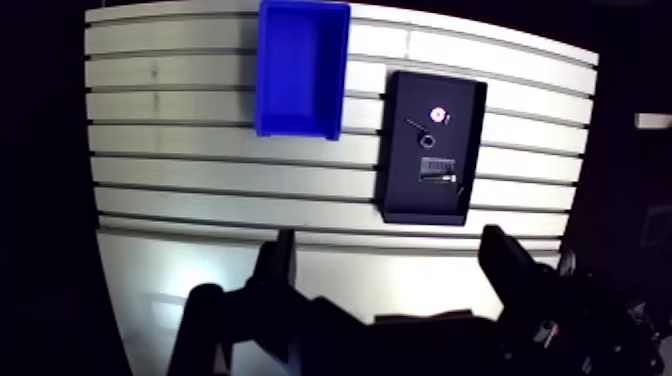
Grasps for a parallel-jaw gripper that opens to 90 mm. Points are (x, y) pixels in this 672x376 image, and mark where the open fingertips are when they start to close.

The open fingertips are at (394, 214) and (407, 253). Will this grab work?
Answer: No

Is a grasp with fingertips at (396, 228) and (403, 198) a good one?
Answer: Yes

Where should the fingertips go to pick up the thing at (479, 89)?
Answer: [[453, 146], [487, 140]]

